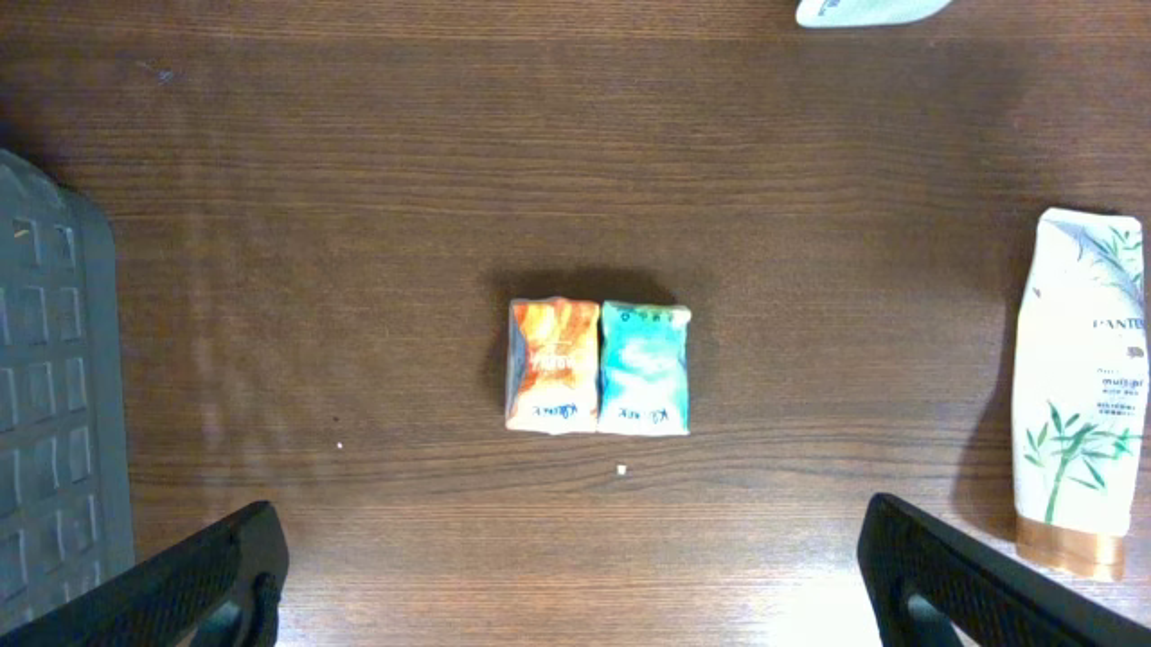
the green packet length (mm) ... 72
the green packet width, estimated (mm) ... 47
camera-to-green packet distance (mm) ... 325
